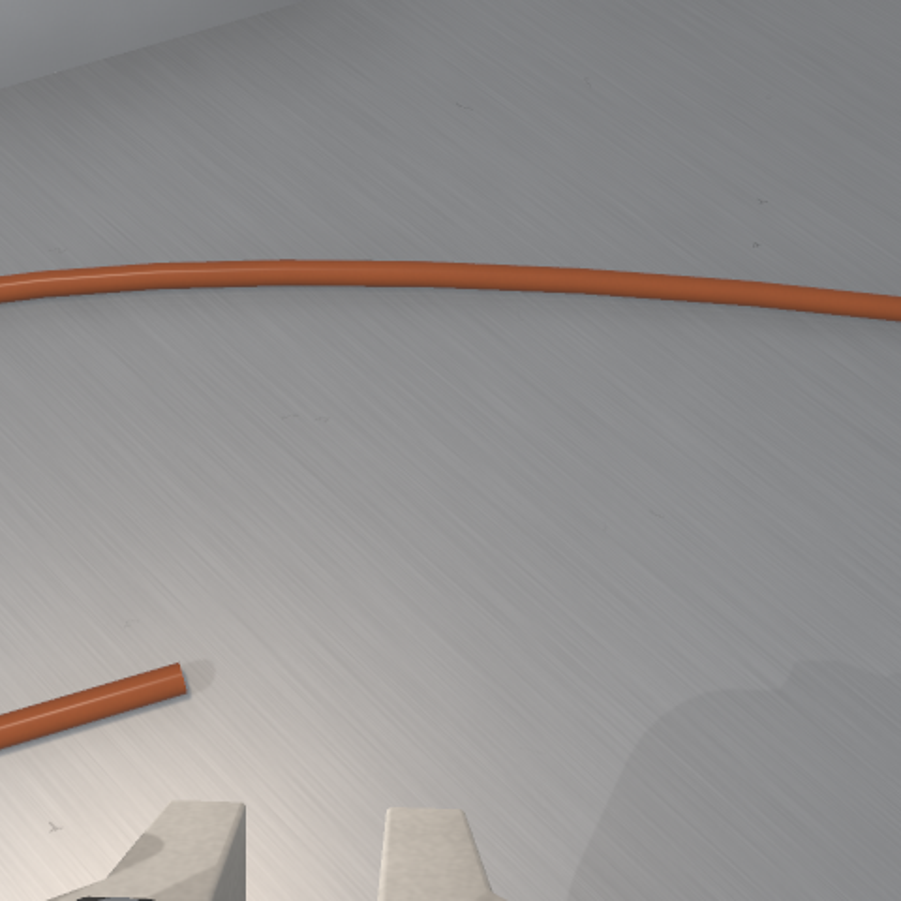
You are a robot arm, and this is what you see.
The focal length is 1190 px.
How far laterally do the gripper fingers have to travel to be aligned with the point at <385, 704> (meters)?
right: 0.001
In the wrist camera image, what side-to-side and up-down translation aligns the tool tip with the point at <695, 40> (meters)?
right: 0.078, then up: 0.112
Along the approach axis only, how far from the fingertips to the point at <385, 704> (meters)?
0.106
If I'm looking through this camera, how far away is the point at <695, 40> (meters)?
0.318
